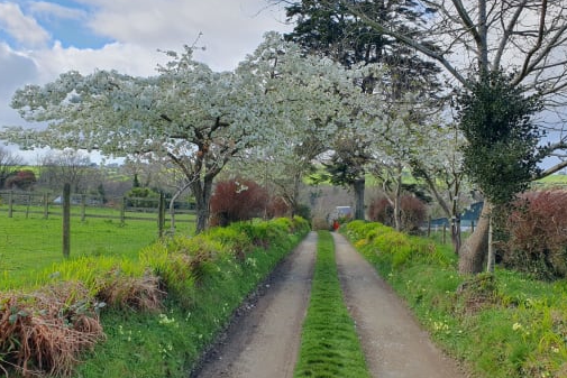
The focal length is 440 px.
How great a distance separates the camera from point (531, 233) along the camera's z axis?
33.1 feet

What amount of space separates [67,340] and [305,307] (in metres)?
5.14

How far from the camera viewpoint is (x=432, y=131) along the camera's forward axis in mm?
14061

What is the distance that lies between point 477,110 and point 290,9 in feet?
15.0

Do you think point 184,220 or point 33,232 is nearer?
point 33,232

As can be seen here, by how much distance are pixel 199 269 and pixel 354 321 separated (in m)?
2.78

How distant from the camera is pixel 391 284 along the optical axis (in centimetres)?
1047

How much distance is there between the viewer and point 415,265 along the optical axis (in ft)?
33.8

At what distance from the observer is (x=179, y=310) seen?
19.5 feet

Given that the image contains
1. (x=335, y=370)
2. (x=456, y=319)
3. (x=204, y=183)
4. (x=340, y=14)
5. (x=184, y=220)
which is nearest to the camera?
(x=335, y=370)

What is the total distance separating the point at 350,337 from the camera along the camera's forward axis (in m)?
6.33

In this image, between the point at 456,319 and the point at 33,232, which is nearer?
the point at 456,319

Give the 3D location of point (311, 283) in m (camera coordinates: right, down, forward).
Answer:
(0.70, 2.34, 10.85)

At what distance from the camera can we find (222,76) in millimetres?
9463

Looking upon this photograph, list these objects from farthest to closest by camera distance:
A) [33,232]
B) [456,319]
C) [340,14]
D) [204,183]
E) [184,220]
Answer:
[184,220]
[33,232]
[204,183]
[340,14]
[456,319]

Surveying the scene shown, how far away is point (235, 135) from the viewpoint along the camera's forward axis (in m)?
9.98

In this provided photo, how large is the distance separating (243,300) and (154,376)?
430 cm

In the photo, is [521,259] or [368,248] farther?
[368,248]

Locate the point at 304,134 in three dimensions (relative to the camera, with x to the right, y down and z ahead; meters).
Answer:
(0.60, -1.54, 12.22)

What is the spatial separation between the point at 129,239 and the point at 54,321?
1120cm

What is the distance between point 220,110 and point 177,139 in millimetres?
2067

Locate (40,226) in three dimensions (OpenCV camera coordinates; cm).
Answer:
(-900, 138, 1635)

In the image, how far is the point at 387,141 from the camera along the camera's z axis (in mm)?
12947
